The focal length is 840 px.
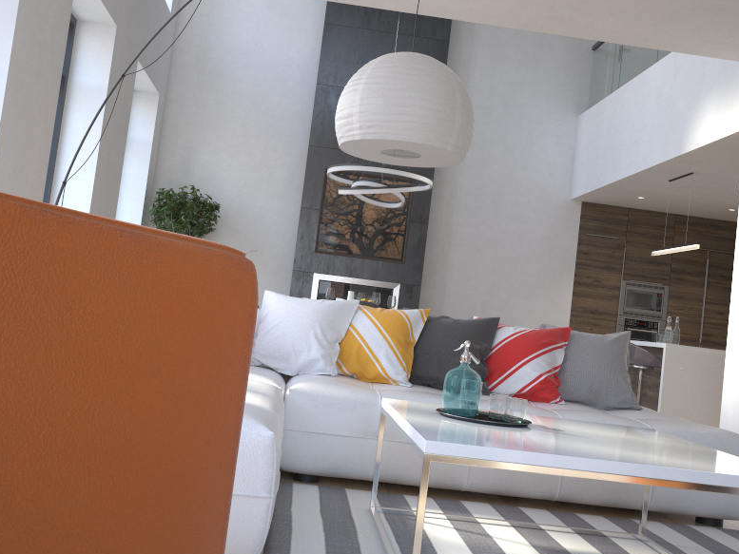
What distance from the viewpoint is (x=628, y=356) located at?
464 cm

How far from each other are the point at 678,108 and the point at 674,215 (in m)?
3.18

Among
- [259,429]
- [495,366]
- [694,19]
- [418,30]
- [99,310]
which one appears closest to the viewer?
[99,310]

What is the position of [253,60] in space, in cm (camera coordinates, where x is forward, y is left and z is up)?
(1007, 140, 261)

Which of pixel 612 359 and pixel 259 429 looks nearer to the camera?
pixel 259 429

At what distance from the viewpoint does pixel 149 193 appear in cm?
972

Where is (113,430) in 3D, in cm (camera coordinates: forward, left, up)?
(69, 21, -13)

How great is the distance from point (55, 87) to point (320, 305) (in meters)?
2.78

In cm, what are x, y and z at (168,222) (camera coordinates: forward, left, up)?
(919, 220, 59)

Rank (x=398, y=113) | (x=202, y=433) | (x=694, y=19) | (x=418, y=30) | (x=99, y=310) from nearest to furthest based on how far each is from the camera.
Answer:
(x=99, y=310)
(x=202, y=433)
(x=398, y=113)
(x=694, y=19)
(x=418, y=30)

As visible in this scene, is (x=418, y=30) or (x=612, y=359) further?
(x=418, y=30)

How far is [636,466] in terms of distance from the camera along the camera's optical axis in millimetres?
2255

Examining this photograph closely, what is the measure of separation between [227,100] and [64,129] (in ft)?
10.3

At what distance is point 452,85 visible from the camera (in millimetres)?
3428

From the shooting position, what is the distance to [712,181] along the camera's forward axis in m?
8.29

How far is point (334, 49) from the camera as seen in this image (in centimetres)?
984

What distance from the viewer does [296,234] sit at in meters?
10.0

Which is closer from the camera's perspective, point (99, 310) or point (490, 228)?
point (99, 310)

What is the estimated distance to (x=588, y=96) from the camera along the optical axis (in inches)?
410

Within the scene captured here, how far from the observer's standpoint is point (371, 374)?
14.0 ft

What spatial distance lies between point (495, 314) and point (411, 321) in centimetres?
594

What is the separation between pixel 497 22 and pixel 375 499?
4.03 meters

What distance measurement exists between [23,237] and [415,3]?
566cm
